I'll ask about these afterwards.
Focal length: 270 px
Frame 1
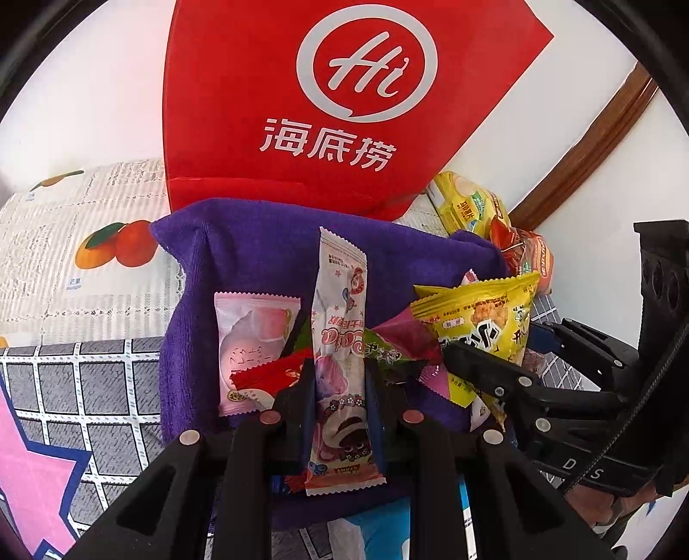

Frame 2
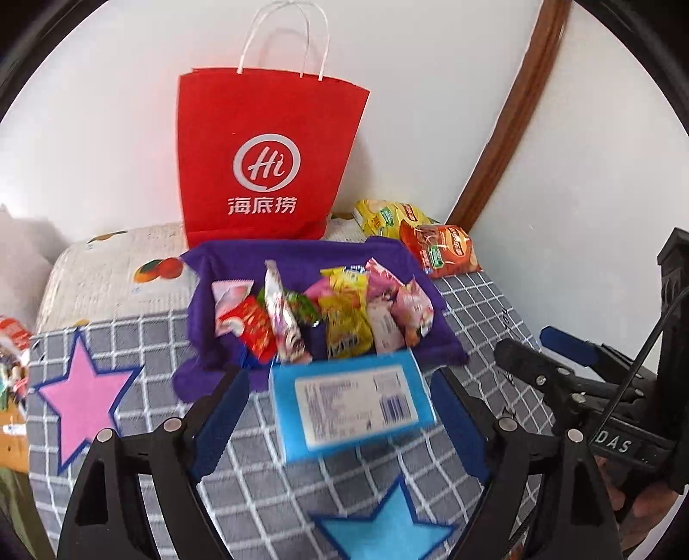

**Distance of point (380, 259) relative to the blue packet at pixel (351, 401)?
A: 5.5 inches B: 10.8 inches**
B

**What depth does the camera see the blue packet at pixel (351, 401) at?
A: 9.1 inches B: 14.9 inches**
A

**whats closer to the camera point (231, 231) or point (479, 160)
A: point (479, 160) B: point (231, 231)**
B

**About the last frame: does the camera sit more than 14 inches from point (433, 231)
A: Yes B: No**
A

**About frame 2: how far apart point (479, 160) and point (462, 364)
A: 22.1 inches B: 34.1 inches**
A

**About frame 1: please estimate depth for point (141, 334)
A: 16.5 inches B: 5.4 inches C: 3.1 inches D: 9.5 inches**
B

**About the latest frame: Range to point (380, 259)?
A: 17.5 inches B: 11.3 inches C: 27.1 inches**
A

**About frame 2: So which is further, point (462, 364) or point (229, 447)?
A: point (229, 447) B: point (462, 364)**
B

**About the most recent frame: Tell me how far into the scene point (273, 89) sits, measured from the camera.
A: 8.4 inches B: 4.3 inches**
A

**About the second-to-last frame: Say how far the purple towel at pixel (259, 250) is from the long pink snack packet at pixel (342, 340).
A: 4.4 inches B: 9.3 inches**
A

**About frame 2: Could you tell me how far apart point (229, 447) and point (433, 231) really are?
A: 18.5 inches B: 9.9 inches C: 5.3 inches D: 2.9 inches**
A

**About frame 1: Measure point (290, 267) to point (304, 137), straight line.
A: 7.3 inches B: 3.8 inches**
B

